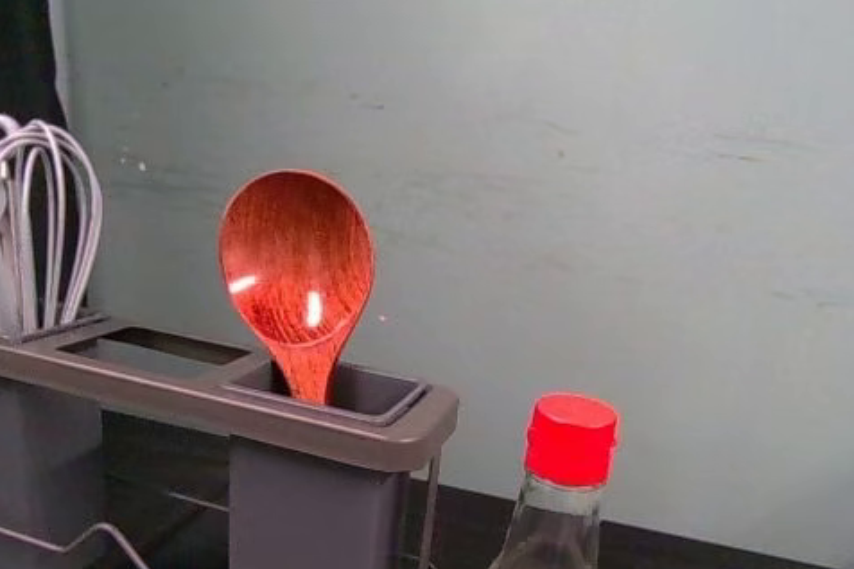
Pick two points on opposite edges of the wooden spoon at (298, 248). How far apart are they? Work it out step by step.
Real size ≈ 6.6 cm
Edge pixels: (261, 340), (326, 181)
Apparent size = sqrt((326 - 261)^2 + (340 - 181)^2) = 172 px
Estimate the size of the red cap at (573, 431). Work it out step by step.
Real size ≈ 3.1 cm
Edge pixels: (561, 482), (583, 395)
Apparent size = sqrt((583 - 561)^2 + (482 - 395)^2) = 90 px
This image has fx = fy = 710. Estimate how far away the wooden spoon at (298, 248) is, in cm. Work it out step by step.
Distance = focal length * real size / apparent size = 710 * 6.6 / 172 = 27.2 cm
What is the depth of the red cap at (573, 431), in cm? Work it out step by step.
Distance = focal length * real size / apparent size = 710 * 3.1 / 90 = 24.5 cm
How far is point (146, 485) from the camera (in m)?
0.490
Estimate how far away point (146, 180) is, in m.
0.862
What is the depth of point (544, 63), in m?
0.711
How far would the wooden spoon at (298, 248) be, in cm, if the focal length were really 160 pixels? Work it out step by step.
Distance = focal length * real size / apparent size = 160 * 6.6 / 172 = 6.1 cm
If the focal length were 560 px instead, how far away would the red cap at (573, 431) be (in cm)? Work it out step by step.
Distance = focal length * real size / apparent size = 560 * 3.1 / 90 = 19.3 cm
